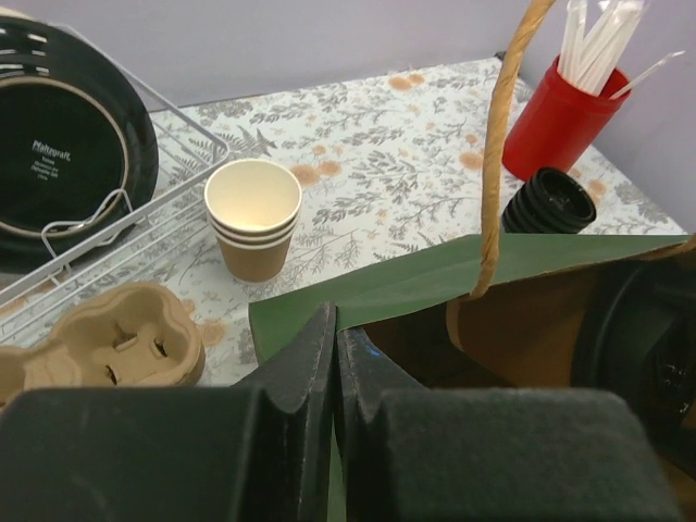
Give me the depth of pixel column 198, row 34. [mm] Return JSON.
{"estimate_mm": 570}

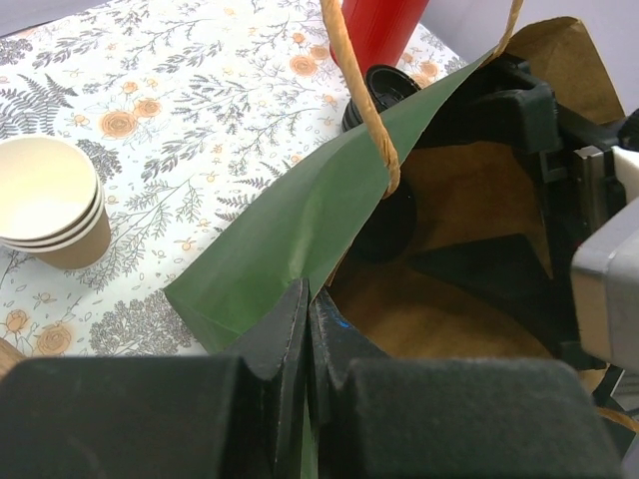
Give me the depth of pixel column 420, row 78. [mm] Return JSON.
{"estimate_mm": 599}

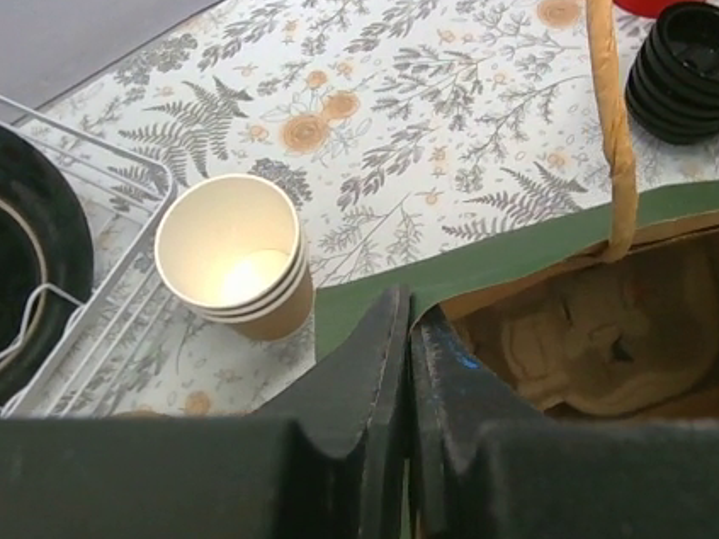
Give me the depth of pixel column 415, row 186. [mm] Return JSON.
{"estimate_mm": 538}

